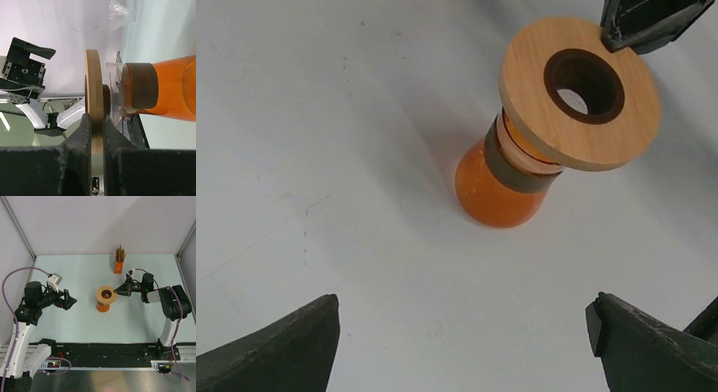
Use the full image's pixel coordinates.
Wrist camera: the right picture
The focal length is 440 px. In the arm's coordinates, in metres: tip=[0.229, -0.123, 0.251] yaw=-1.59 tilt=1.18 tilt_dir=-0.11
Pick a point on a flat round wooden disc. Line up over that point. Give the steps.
Flat round wooden disc: at (540, 65)
Spot straight below the gripper: (407, 350)
Error right in the picture ≈ 0.071 m
Error up in the picture ≈ 0.182 m
Picture right, in the arm's axes = (cos(yaw), sin(yaw)) = (cos(-1.59), sin(-1.59)) = (-0.019, -1.000)
Picture up, in the arm's axes = (-sin(yaw), cos(yaw)) = (1.000, -0.019)
Move = error right · picture right + error up · picture up = 0.071 · (-0.019, -1.000) + 0.182 · (1.000, -0.019) = (0.181, -0.074) m
Target = tip + move = (0.229, -0.123) + (0.181, -0.074) = (0.410, -0.197) m
Length of the move = √(0.181² + (-0.074)²) = 0.196 m
Lined up to begin with (within 0.02 m)? 0.196 ≥ 0.02, so no
